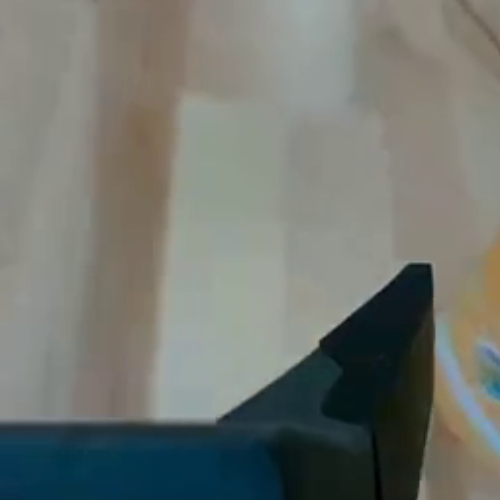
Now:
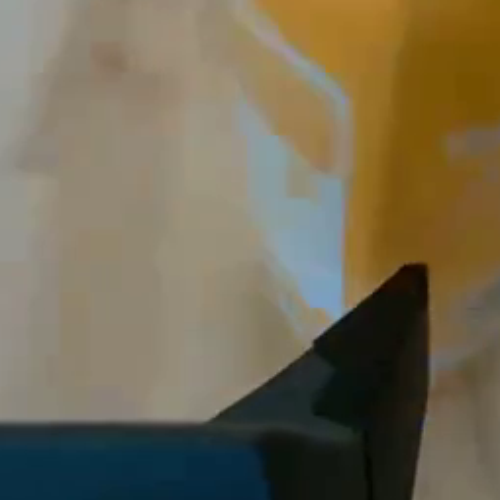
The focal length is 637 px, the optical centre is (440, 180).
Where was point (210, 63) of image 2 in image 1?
[456, 44]
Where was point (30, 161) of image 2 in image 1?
[364, 99]
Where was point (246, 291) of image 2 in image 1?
out of view
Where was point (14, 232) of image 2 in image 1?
[372, 147]
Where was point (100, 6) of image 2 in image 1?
out of view
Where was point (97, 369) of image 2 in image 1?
[447, 241]
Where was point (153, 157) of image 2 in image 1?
[440, 108]
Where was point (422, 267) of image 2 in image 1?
on the gripper
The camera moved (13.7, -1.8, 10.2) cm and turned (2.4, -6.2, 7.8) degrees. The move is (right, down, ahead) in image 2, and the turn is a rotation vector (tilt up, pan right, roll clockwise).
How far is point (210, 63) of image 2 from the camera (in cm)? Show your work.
Match in image 1: (456, 44)
Lens distortion: small
Without the rotation = (456, 44) rotated by (-2.4, 6.2, -7.8) degrees = (508, 65)
Disparity in x = 508 − 210 = 298 px
Pixels from centre = 508 − 440 = 68 px
Depth = (focal length × move right − pixels from centre × move ahead) ÷ disparity = (637 × 13.7 − 68 × 10.2) ÷ 298 = (8726.9 − 693.6) ÷ 298 = 8033.3 ÷ 298 = 27.0 cm
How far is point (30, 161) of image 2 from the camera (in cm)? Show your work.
Match in image 1: (364, 99)
Lens distortion: too large to triangulate
Depth by eye ≈ 22.1 cm
